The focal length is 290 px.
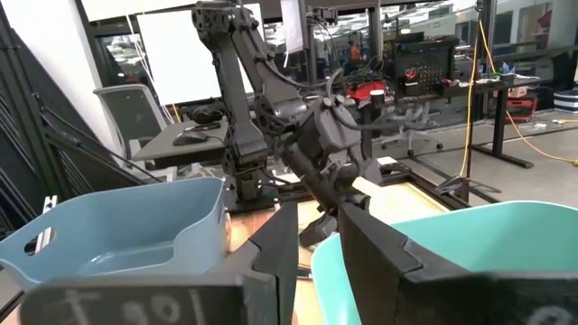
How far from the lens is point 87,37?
117.21 inches

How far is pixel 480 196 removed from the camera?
2188 mm

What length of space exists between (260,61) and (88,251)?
44.7 centimetres

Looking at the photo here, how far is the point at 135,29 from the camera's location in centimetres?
293.8

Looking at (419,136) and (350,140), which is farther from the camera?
(419,136)

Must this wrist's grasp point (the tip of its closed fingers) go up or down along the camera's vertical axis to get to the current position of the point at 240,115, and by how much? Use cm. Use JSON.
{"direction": "up", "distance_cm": 10.9}

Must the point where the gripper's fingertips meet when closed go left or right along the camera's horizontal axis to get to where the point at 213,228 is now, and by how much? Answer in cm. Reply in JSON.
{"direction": "left", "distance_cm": 12.1}

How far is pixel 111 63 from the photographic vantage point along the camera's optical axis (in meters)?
3.141

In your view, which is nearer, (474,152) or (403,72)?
(403,72)

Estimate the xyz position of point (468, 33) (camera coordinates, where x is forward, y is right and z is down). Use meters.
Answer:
(3.468, 2.074, -1.534)

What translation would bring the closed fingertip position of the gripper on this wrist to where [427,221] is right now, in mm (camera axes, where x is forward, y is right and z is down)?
(198, 129, 44)

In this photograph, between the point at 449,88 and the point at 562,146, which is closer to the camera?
the point at 449,88

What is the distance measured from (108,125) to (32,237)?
10.227ft

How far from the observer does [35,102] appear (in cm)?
51.0

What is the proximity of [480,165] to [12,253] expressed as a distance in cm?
320.4

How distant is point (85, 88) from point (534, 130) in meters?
4.914

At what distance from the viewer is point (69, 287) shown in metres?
0.035

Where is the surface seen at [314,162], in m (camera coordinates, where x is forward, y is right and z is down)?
(0.415, 0.028, 0.000)

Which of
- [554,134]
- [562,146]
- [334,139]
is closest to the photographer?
[334,139]

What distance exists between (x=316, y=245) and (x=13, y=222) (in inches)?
114.85

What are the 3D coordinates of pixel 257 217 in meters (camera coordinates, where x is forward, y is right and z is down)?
(0.608, -0.077, 0.114)

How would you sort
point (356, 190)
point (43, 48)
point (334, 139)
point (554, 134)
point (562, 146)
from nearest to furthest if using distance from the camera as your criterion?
point (334, 139), point (356, 190), point (43, 48), point (562, 146), point (554, 134)

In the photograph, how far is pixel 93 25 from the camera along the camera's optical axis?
2.991 m

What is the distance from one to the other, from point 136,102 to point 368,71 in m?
1.943

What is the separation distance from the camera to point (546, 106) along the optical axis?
3.960 meters

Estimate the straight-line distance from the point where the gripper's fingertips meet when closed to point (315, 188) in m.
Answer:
0.323

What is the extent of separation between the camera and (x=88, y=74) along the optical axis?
114.77 inches
